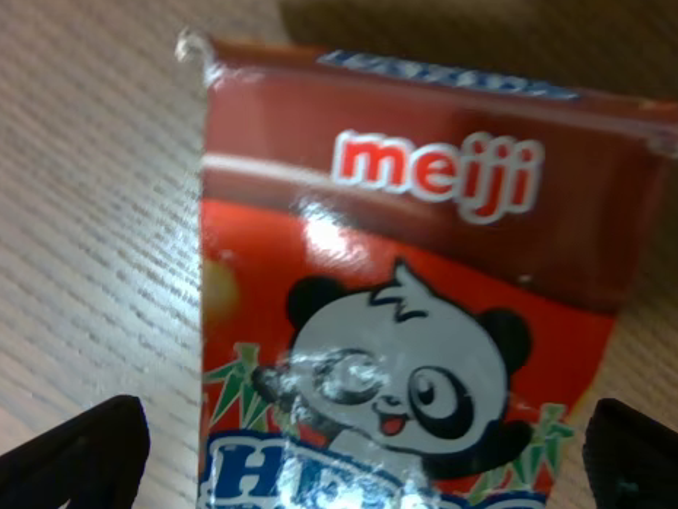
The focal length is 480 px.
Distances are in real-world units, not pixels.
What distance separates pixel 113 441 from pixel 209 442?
2.6 cm

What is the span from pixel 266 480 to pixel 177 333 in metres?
0.06

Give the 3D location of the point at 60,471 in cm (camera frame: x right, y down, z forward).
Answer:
(-4.1, 3.2, 7.2)

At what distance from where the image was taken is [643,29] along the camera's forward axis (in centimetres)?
9.4

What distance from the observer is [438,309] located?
2.36 inches

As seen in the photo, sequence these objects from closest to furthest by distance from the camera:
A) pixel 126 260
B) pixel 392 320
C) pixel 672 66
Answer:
pixel 392 320, pixel 672 66, pixel 126 260

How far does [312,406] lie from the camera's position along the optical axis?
0.219 ft

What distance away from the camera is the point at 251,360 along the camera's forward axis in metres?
0.07

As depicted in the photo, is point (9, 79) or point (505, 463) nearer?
point (505, 463)

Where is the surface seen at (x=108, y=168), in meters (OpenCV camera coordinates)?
(-0.052, -0.019, 0.109)

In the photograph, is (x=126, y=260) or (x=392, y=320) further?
(x=126, y=260)

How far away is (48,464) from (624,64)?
12.6 centimetres

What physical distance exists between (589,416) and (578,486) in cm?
2.3

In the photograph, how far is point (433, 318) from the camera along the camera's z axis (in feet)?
0.20

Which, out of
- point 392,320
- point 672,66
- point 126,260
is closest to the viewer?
point 392,320

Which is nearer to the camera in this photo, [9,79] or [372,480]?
[372,480]

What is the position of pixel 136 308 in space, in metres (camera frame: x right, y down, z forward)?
(-0.050, 0.013, 0.119)

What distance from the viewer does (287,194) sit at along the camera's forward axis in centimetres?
5.9

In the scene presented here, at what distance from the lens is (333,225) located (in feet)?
0.19

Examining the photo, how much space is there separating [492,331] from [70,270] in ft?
0.33

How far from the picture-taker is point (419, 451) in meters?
0.07

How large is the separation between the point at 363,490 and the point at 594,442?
52 mm

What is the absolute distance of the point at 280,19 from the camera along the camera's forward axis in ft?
0.32
